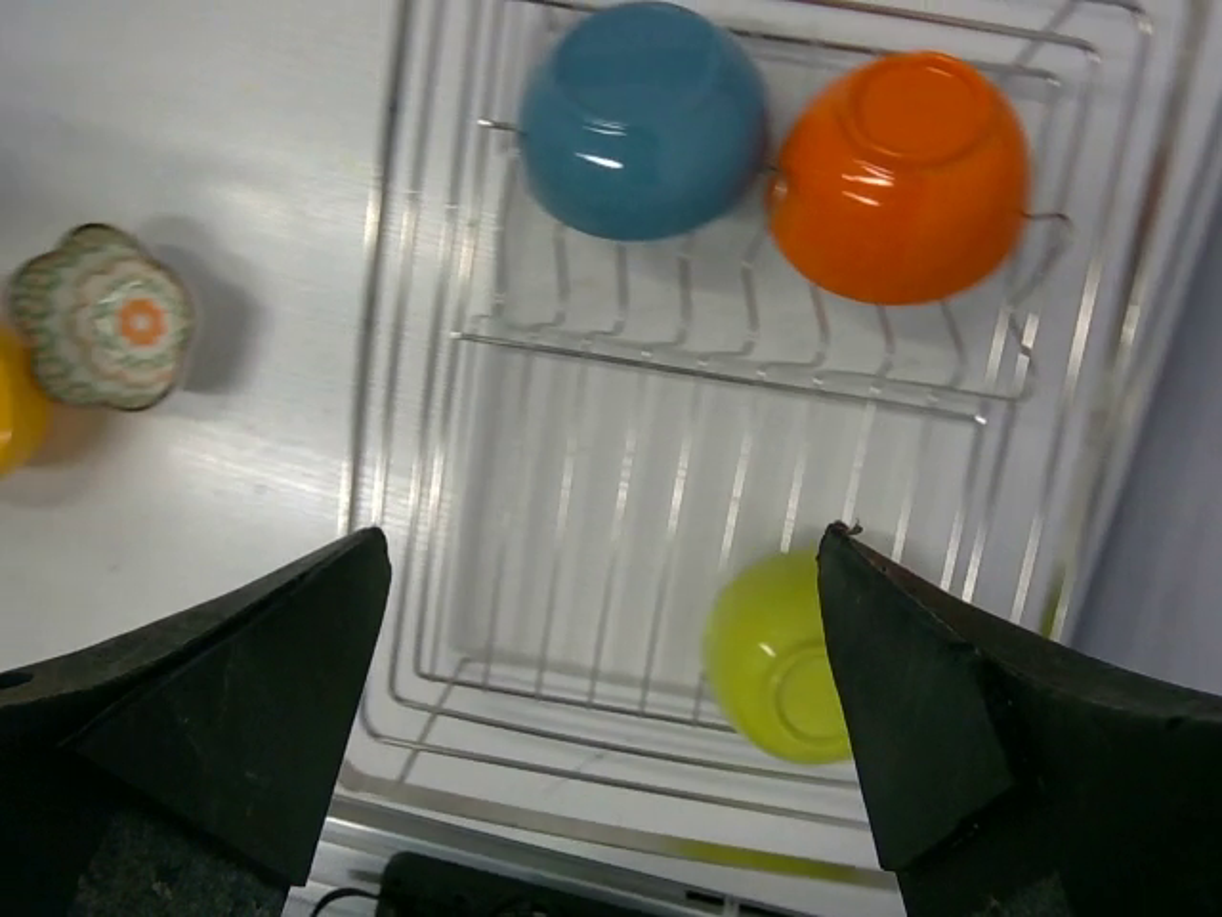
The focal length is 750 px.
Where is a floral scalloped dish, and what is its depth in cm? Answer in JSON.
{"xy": [104, 316], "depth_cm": 42.0}
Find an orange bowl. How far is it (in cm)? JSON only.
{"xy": [898, 195], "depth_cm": 29.6}
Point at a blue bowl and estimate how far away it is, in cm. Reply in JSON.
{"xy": [642, 123], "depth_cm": 29.8}
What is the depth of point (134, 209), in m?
0.419
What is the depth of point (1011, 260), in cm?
38.9
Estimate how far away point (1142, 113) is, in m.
0.374
